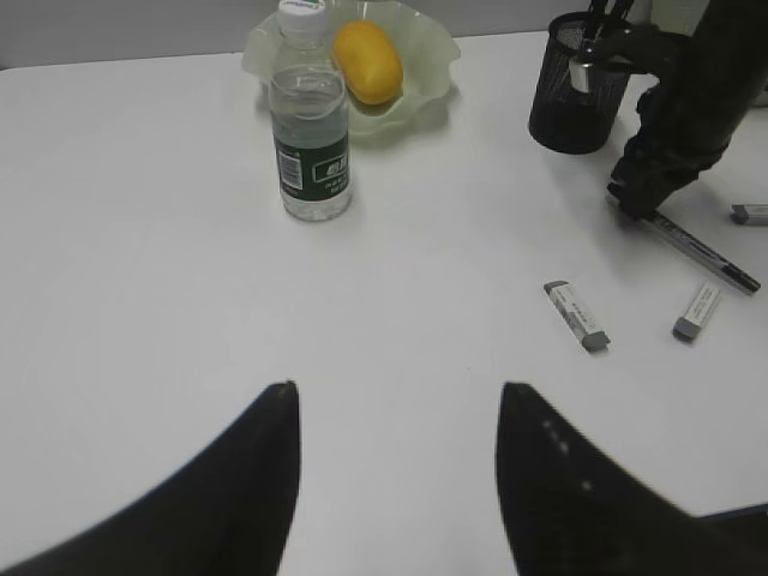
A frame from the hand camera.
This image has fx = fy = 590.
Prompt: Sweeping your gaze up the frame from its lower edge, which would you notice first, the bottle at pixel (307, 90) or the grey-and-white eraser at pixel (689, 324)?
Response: the grey-and-white eraser

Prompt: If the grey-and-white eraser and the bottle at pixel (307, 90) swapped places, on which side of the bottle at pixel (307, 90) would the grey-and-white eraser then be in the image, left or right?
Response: left

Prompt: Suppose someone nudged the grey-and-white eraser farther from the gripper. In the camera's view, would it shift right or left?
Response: right

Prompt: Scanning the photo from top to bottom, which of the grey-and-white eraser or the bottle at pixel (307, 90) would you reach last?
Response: the grey-and-white eraser

